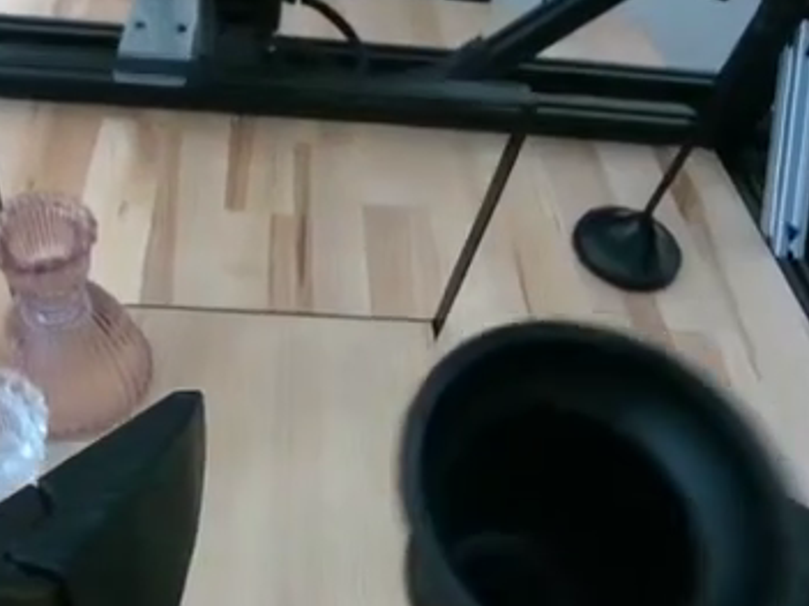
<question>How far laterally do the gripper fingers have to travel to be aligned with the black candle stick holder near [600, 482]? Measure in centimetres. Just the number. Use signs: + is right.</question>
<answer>2.4</answer>
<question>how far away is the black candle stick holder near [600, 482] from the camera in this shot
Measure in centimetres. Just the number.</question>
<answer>8.5</answer>
